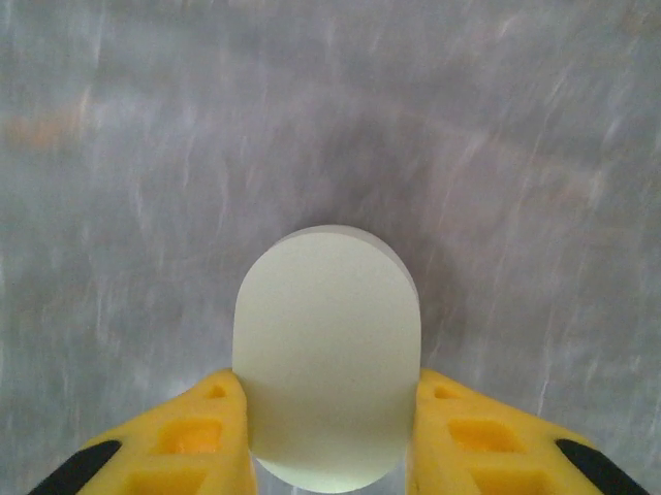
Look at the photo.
- How far do the arm's fingertips sit from the charging case at column 325, row 330? Give it in millimeters. A rough figure will do. Format: JSON
- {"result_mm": 22}
